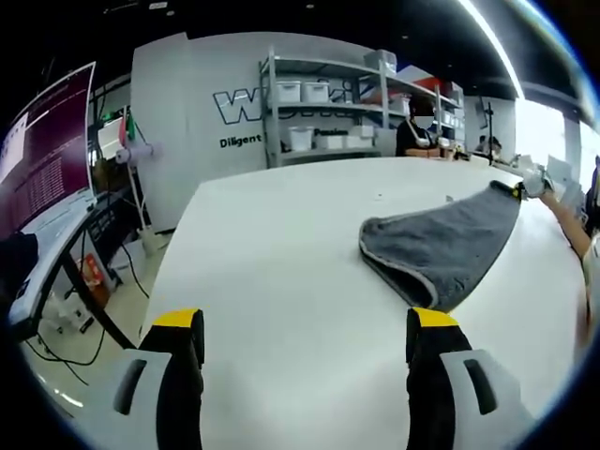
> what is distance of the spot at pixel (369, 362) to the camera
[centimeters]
12.2 cm.
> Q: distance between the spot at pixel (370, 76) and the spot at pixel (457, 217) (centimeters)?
290.6 cm.
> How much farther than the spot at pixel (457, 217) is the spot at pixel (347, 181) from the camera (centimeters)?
31.7 cm.
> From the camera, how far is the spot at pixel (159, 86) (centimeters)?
143.4 cm.
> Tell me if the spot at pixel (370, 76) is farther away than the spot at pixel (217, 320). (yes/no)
Yes.
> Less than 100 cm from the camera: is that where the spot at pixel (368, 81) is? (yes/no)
No.
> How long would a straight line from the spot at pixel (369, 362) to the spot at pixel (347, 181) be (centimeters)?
55.4 cm.
